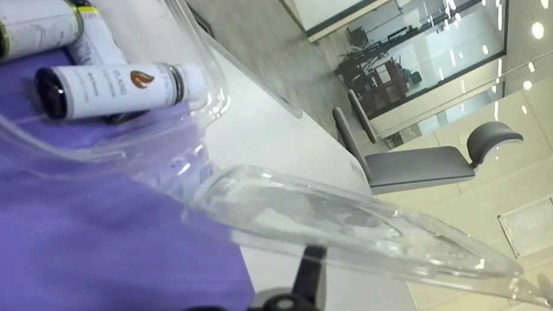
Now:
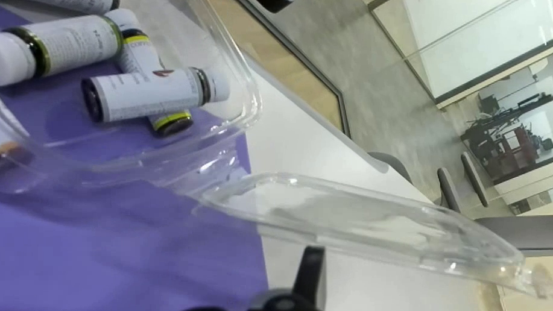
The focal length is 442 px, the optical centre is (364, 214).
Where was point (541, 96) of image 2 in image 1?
[409, 29]
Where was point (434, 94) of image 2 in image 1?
[305, 27]
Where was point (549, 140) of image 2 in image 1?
[417, 74]
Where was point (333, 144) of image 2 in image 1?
[256, 97]
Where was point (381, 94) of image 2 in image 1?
[250, 27]
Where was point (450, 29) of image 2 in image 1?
out of view
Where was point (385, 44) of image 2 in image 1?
out of view
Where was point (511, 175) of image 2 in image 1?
[384, 109]
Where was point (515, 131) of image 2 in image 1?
[385, 64]
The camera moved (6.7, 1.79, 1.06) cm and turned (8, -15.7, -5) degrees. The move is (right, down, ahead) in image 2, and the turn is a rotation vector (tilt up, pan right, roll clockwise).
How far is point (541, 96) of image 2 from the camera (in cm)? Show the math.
Match in image 1: (409, 29)
Lens distortion: small
With the camera's turn undone = (409, 29) rotated by (-8, 15.7, 5) degrees = (547, 98)
Parallax in x = 547 - 541 = 6 px, too small to triangulate
Estimated depth ≈ 536.1 cm
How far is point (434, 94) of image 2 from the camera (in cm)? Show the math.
Match in image 1: (305, 27)
Lens distortion: small
With the camera's turn undone = (305, 27) rotated by (-8, 15.7, 5) degrees = (440, 97)
Parallax in x = 440 - 434 = 6 px, too small to triangulate
Estimated depth ≈ 543.4 cm
